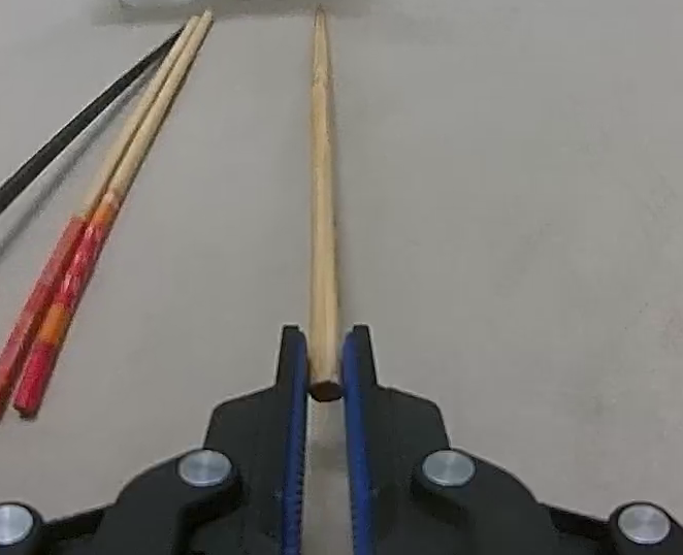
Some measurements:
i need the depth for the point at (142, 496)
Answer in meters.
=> That's 0.073 m.
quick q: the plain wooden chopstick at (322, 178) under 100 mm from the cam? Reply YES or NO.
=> NO
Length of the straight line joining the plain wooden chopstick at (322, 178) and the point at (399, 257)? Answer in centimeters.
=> approx 3.4 cm
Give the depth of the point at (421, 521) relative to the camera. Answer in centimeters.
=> About 7.8 cm from the camera.
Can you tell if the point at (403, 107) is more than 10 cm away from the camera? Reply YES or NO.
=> YES
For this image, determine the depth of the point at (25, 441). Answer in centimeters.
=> The camera is 15.0 cm from the point at (25, 441).
